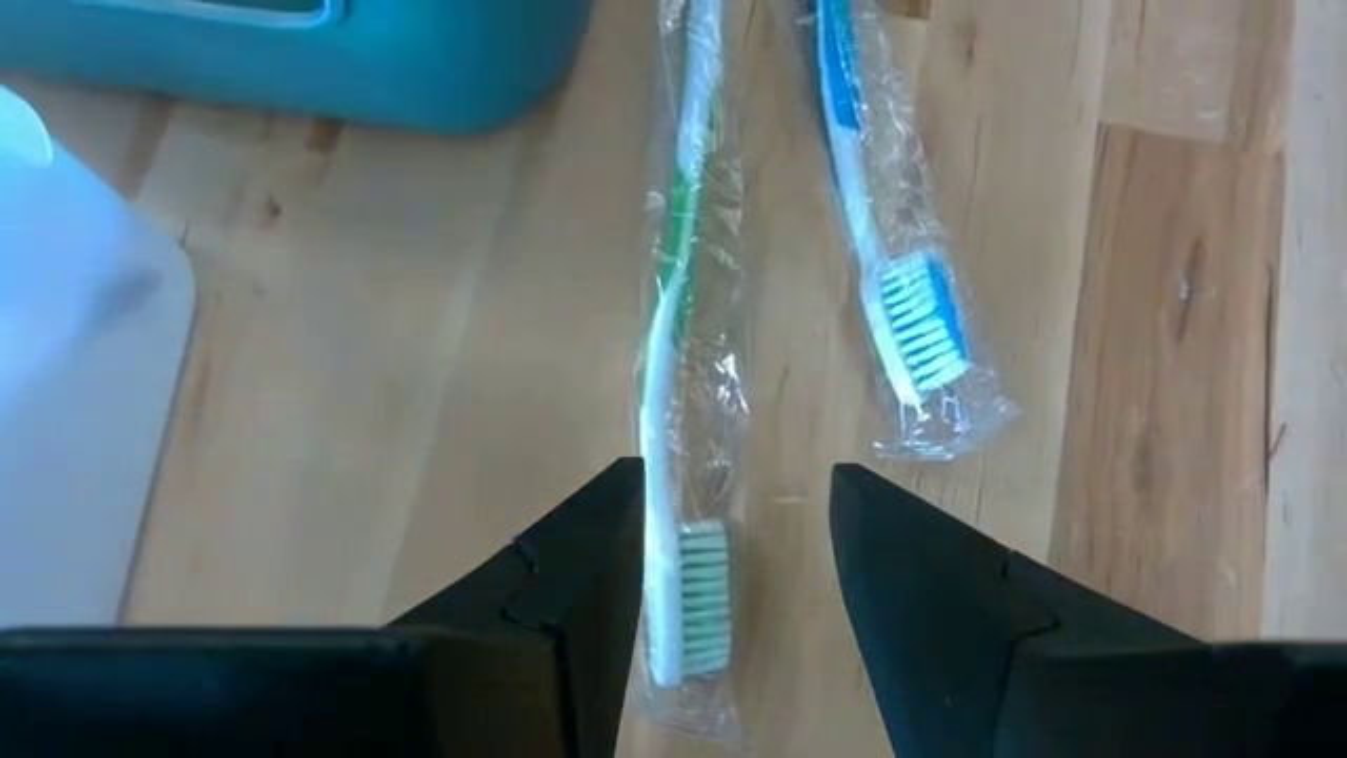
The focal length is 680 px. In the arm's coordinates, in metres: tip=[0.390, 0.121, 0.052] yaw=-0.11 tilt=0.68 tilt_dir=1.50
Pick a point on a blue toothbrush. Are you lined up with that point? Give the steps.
Blue toothbrush: at (916, 323)
Where the gripper would land if lowered vertically: (732, 530)
Error right in the image ≈ 0.038 m
Error up in the image ≈ 0.039 m
Image right, in the arm's axes = (cos(yaw), sin(yaw)) = (cos(-0.11), sin(-0.11)) = (0.994, -0.110)
Image up, in the arm's axes = (-sin(yaw), cos(yaw)) = (0.110, 0.994)
Move = error right × image right + error up × image up = 0.038 × (0.994, -0.110) + 0.039 × (0.110, 0.994) = (0.042, 0.035) m
New position = tip + move = (0.390, 0.121) + (0.042, 0.035) = (0.432, 0.156) m
Distance to move = √(0.042² + 0.035²) = 0.055 m
Lined up (within 0.02 m)? 0.055 ≥ 0.02, so no
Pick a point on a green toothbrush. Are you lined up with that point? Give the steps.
Green toothbrush: at (661, 354)
Where the gripper would land if lowered vertically: (732, 530)
Error right in the image ≈ -0.015 m
Error up in the image ≈ 0.036 m
Image right, in the arm's axes = (cos(yaw), sin(yaw)) = (cos(-0.11), sin(-0.11)) = (0.994, -0.110)
Image up, in the arm's axes = (-sin(yaw), cos(yaw)) = (0.110, 0.994)
Move = error right × image right + error up × image up = -0.015 × (0.994, -0.110) + 0.036 × (0.110, 0.994) = (-0.011, 0.037) m
New position = tip + move = (0.390, 0.121) + (-0.011, 0.037) = (0.379, 0.158) m
Distance to move = √((-0.011)² + 0.037²) = 0.039 m
Lined up (within 0.02 m)? 0.039 ≥ 0.02, so no
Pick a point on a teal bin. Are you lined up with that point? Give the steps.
Teal bin: at (403, 66)
Where the gripper would land if lowered vertically: (732, 530)
Error right in the image ≈ -0.061 m
Error up in the image ≈ 0.080 m
Image right, in the arm's axes = (cos(yaw), sin(yaw)) = (cos(-0.11), sin(-0.11)) = (0.994, -0.110)
Image up, in the arm's axes = (-sin(yaw), cos(yaw)) = (0.110, 0.994)
Move = error right × image right + error up × image up = -0.061 × (0.994, -0.110) + 0.080 × (0.110, 0.994) = (-0.052, 0.086) m
New position = tip + move = (0.390, 0.121) + (-0.052, 0.086) = (0.338, 0.207) m
Distance to move = √((-0.052)² + 0.086²) = 0.100 m
Lined up (within 0.02 m)? 0.100 ≥ 0.02, so no
